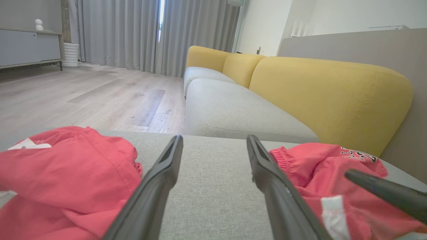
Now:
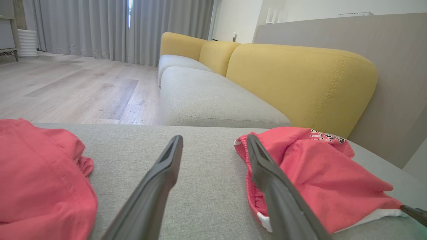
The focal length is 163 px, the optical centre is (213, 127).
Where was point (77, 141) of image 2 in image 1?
[134, 148]
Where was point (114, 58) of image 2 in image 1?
[144, 69]
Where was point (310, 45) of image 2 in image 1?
[338, 59]
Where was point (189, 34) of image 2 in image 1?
[214, 46]
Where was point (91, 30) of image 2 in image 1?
[126, 43]
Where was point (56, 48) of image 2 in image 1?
[94, 59]
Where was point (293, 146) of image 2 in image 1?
[323, 163]
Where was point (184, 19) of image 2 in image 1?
[209, 33]
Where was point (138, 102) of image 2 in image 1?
[165, 111]
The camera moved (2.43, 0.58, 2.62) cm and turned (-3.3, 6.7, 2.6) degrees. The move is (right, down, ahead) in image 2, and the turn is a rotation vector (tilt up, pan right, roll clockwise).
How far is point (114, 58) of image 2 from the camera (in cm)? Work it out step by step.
In image 1: (144, 69)
Lens distortion: small
Without the rotation = (144, 69) rotated by (3.3, -6.7, -2.6) degrees = (115, 58)
Disparity in x = 115 - 114 = 1 px, too small to triangulate
Depth ≈ 306.1 cm
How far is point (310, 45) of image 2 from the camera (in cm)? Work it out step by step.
In image 1: (338, 59)
Lens distortion: small
Without the rotation = (338, 59) rotated by (3.3, -6.7, -2.6) degrees = (310, 48)
Disparity in y = 48 - 45 = 3 px, too small to triangulate
Depth ≈ 111.0 cm
